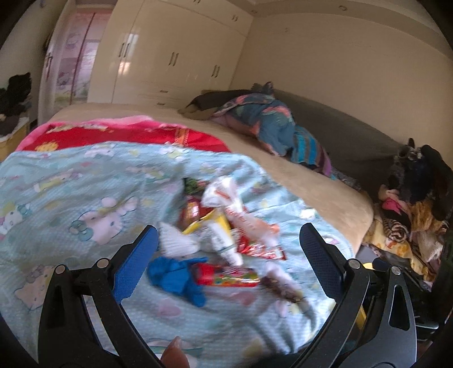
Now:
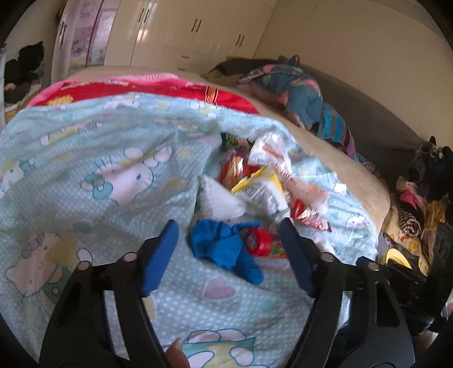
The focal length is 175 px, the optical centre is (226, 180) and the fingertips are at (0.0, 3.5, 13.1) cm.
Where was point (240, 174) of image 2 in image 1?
[195, 216]
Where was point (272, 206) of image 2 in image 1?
[218, 244]
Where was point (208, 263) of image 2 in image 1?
[161, 289]
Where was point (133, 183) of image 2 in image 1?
[108, 229]
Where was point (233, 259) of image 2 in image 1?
[180, 287]
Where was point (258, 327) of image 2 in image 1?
[206, 340]
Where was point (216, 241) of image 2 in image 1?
[166, 273]
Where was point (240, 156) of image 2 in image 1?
[196, 201]
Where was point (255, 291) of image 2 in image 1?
[199, 312]
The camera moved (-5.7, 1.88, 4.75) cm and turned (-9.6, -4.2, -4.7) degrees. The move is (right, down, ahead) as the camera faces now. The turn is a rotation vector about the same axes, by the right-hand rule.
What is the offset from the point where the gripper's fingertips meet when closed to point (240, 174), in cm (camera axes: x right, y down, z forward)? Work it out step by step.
In image 1: (195, 216)
Lens distortion: small
With the camera's turn undone = (195, 216) rotated by (9.6, 4.2, 4.7) degrees = (207, 184)
Disparity in x = 207 - 240 = -33 px
Pixels from centre = 207 - 226 = -19 px
Depth = (focal length × move right - pixels from centre × move ahead) / disparity = (175 × (-5.7) - (-19) × 4.75) / (-33) = (-997.5 - (-90.25)) / (-33) = -907.25 / (-33) = 27.5 cm
Right of the camera = (x - centre x) × depth / focal length = (240 - 226) × 27.5 / 175 = 2.2 cm
Down from the camera = (y - centre y) × depth / focal length = (174 - 180) × 27.5 / 175 = -0.9 cm
Offset = (right, down, depth) - fingertips = (2.2, -0.9, 27.5) - (0.0, 3.5, 13.1) = (2.2, -4.4, 14.4) cm
Between the fingers? no
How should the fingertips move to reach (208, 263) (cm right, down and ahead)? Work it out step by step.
In image 1: (161, 289)
Lens distortion: too large to triangulate
Estimated depth ≈ 14.4 cm
Right of the camera ≈ -1.6 cm
Down from the camera ≈ 7.5 cm
Offset = (right, down, depth) - fingertips = (-1.6, 7.5, 14.4) - (0.0, 3.5, 13.1) = (-1.6, 4.0, 1.3) cm
Between the fingers? no
